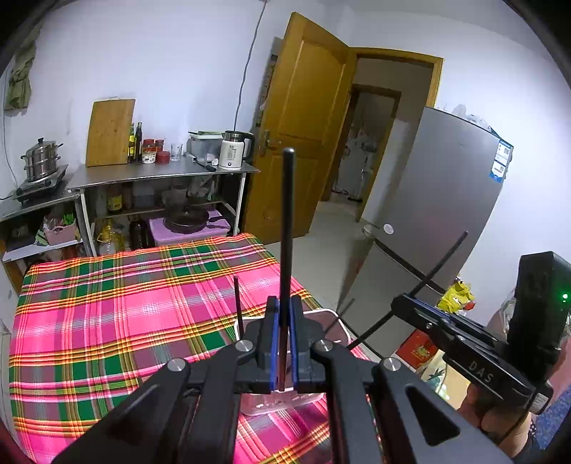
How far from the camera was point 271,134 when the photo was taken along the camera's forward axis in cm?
138.5

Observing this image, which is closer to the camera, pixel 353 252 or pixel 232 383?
pixel 232 383

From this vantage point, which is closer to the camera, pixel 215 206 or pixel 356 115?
pixel 215 206

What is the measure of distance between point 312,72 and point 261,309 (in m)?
1.631

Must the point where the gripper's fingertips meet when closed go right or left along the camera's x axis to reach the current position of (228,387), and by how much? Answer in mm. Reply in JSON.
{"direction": "left", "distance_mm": 17}

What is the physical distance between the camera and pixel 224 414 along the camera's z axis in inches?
1.82

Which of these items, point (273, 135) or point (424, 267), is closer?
point (424, 267)

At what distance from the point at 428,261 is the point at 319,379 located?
108.3 centimetres

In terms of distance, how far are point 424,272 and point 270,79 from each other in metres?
1.563

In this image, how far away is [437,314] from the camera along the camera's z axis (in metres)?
0.135

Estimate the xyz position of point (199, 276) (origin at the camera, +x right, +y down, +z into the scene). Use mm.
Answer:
(-199, 74, 503)

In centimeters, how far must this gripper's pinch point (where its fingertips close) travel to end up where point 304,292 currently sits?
40.3

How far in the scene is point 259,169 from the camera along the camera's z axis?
1.487 metres

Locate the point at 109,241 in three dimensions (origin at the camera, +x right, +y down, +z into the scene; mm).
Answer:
(-1127, -24, 1107)

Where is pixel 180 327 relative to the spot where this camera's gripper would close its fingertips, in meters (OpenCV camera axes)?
(-0.193, 0.120, 0.235)

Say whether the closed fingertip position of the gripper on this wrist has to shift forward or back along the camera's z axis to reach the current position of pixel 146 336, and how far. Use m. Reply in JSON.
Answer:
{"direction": "forward", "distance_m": 0.190}

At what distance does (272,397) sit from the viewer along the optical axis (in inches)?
9.28

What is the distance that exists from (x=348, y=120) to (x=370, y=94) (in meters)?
0.587

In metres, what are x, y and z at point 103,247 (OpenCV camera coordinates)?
(-1.155, 0.013, 1.076)

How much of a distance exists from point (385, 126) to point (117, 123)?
3337mm

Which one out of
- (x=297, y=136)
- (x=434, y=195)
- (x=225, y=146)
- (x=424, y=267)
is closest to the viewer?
(x=434, y=195)

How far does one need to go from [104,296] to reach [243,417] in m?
0.376

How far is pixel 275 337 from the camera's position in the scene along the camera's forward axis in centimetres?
8.6

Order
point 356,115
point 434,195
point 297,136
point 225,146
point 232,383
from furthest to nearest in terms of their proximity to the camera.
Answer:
point 356,115, point 297,136, point 225,146, point 434,195, point 232,383

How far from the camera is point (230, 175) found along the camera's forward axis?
162.6cm

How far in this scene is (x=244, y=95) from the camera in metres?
1.409

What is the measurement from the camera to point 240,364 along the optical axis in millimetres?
73
